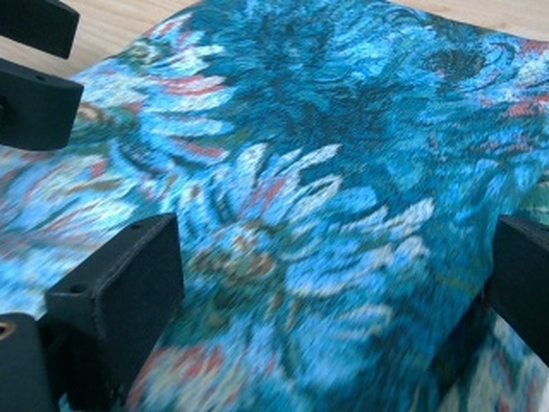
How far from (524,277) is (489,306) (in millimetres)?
14

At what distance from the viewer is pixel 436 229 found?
104 mm

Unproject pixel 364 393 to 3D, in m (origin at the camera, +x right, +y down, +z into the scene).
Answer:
(0.021, 0.044, 0.086)

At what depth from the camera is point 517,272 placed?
2.92 inches

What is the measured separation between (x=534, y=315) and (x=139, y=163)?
13.1 cm

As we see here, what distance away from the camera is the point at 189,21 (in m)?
0.185

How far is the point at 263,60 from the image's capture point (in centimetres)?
17.2

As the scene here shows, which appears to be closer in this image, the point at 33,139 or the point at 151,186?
the point at 33,139

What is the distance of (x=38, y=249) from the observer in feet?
0.395

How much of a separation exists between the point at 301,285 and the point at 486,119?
86 mm

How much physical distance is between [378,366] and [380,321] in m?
0.010

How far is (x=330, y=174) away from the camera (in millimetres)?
130

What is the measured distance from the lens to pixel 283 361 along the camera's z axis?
0.092m

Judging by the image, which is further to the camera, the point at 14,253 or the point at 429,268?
the point at 14,253

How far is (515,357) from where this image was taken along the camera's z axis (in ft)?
0.266

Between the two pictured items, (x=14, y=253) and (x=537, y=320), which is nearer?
(x=537, y=320)

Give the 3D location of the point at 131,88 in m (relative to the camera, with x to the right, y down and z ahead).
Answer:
(-0.061, -0.050, 0.163)
